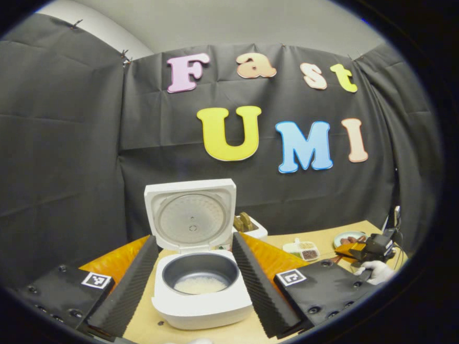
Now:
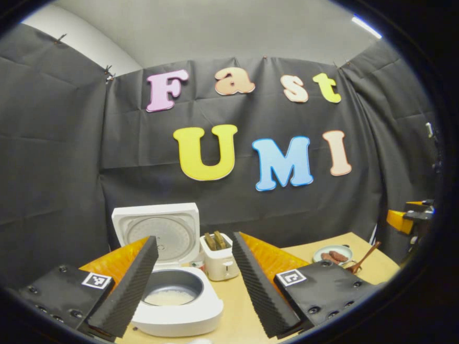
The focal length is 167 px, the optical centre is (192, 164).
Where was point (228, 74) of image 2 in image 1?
[250, 59]
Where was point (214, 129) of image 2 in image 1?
[238, 110]
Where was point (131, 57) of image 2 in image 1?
[145, 45]
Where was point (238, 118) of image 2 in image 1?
[261, 101]
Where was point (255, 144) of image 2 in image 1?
[278, 126]
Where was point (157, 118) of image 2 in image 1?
[179, 99]
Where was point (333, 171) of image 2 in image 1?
[351, 158]
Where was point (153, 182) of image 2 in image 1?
[176, 163]
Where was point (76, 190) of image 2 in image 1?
[94, 172]
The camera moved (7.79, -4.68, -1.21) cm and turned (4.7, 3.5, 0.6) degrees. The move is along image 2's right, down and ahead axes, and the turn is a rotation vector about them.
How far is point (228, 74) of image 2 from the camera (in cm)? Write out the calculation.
Same point in image 1: (250, 59)
Lens distortion: too large to triangulate
Depth ≈ 95.3 cm
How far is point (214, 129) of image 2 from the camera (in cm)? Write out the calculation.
Same point in image 1: (238, 110)
Lens distortion: too large to triangulate
Depth ≈ 91.4 cm
